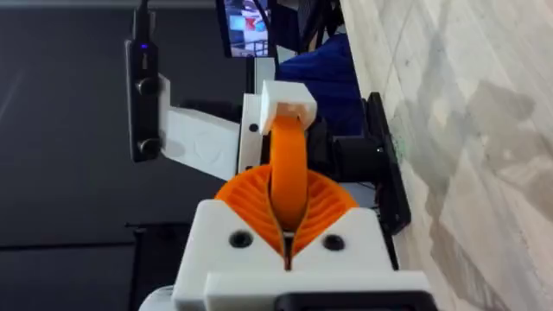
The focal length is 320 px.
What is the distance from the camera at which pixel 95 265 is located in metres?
2.16

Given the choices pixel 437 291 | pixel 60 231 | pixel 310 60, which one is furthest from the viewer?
pixel 60 231

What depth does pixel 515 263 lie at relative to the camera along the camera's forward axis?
0.22 meters

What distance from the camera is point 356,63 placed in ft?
1.92

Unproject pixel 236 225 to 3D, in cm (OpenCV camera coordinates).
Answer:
(-2.0, 3.5, 14.6)

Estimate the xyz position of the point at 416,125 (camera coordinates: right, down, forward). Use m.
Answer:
(0.155, -0.029, 0.357)

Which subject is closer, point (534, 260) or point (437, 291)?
point (534, 260)

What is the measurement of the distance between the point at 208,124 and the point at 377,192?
26.4cm

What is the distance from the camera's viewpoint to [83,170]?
8.016 feet

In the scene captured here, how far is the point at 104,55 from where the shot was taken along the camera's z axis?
295.0cm

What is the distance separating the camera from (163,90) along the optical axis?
32.2 centimetres

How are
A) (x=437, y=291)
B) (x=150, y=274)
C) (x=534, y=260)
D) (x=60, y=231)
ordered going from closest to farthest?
1. (x=534, y=260)
2. (x=437, y=291)
3. (x=150, y=274)
4. (x=60, y=231)

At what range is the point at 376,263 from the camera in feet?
0.42

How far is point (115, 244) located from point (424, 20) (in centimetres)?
243.2

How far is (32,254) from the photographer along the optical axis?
2.15 m

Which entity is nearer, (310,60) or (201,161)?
(201,161)

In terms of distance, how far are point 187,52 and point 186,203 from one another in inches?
57.09

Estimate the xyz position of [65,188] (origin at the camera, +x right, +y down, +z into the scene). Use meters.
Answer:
(-1.618, 0.284, 2.373)

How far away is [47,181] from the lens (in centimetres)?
238.7

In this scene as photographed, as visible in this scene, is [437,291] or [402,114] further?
[402,114]

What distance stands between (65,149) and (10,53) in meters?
1.23

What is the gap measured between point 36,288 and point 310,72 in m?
2.24

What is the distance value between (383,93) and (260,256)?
0.39m
